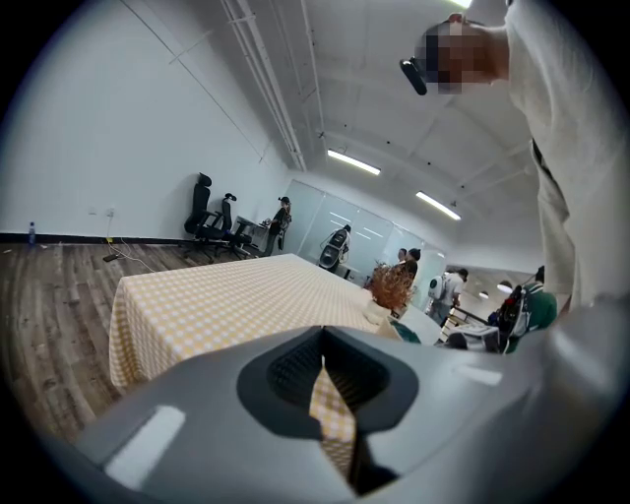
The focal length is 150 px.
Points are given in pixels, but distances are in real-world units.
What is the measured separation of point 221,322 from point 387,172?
456.0cm

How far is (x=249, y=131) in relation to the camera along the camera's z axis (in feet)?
6.799

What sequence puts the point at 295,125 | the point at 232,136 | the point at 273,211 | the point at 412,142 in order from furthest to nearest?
the point at 273,211
the point at 295,125
the point at 412,142
the point at 232,136

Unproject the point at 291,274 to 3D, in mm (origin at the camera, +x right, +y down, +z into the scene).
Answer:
(-138, 114, 757)

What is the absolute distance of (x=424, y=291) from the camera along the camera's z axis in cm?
378.5

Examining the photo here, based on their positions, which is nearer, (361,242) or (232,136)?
(232,136)

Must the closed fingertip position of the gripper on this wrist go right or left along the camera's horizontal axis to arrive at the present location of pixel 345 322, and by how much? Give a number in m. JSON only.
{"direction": "right", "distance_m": 0.085}

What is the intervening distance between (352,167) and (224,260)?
12.856 ft

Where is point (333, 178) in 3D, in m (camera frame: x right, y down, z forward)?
(0.412, -2.062, 3.907)

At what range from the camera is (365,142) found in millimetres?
2796

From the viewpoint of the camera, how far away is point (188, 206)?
1732 mm

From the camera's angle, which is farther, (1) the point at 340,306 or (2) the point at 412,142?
(2) the point at 412,142

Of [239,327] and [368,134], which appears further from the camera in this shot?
[368,134]

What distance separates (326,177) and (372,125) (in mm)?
1812

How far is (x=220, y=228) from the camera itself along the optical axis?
2.472 m

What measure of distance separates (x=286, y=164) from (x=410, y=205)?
3688 millimetres

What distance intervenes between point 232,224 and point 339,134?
309.6cm

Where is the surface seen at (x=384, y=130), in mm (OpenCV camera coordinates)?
(1382, -2560, 2456)

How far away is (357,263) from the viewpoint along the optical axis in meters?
3.875

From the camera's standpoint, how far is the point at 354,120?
253.0 cm

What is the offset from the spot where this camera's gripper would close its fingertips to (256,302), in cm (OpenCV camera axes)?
(-17.0, 7.9, 25.1)

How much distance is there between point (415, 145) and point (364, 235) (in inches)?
96.48

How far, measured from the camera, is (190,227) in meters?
1.695

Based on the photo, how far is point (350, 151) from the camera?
3.376 meters

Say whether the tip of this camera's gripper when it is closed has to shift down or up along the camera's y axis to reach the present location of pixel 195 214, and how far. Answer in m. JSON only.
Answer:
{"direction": "up", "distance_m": 0.576}

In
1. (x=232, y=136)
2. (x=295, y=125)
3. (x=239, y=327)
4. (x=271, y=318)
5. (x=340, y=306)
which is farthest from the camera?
(x=295, y=125)

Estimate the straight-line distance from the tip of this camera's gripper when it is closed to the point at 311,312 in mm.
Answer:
378
